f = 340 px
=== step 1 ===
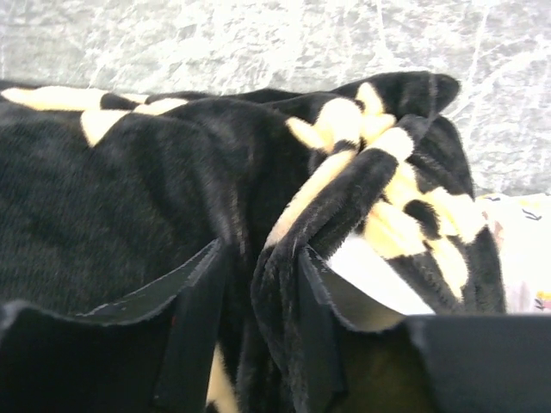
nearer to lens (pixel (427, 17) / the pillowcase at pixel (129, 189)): The pillowcase at pixel (129, 189).
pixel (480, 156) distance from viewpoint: 17.0 in.
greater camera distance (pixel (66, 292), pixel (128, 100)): Pixel (128, 100).
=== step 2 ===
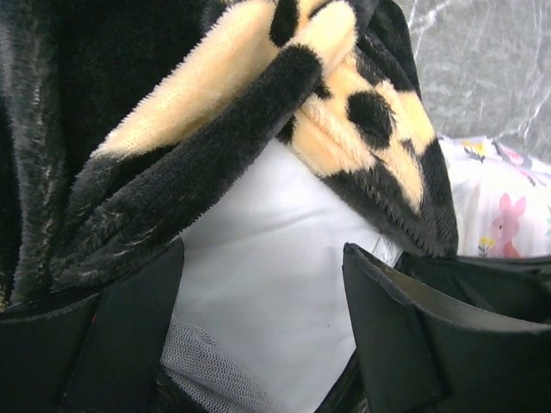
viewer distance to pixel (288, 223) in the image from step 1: 6.2 in.
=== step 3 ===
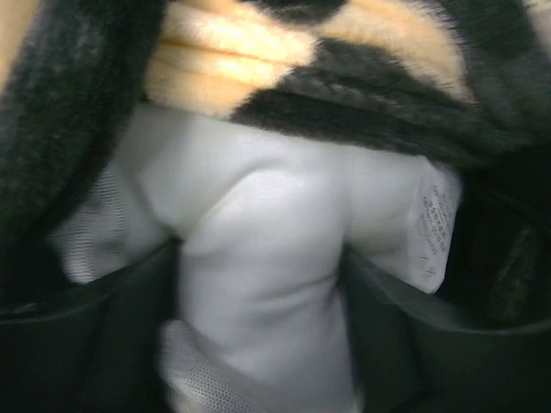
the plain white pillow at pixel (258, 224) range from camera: 4.1 in.
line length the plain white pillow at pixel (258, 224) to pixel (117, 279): 1.7 in.
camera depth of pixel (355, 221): 4.7 in.
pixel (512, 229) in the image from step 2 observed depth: 12.3 in.
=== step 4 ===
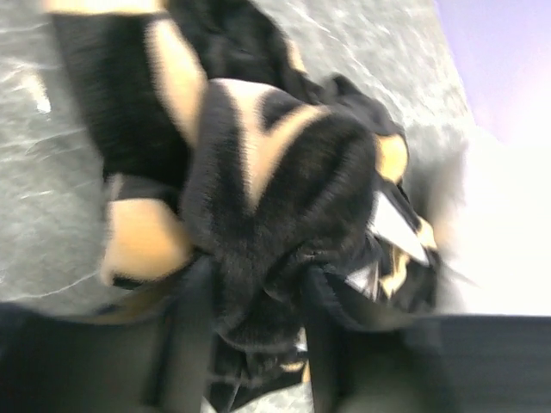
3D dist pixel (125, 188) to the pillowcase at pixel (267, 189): 2.7 in.
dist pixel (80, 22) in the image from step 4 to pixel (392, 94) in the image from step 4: 15.0 in.
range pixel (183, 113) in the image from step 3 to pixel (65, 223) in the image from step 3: 1.8 in.
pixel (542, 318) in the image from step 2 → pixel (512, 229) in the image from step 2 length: 5.5 in.
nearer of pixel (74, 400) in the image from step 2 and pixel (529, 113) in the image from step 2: Pixel (74, 400) in the image from step 2.
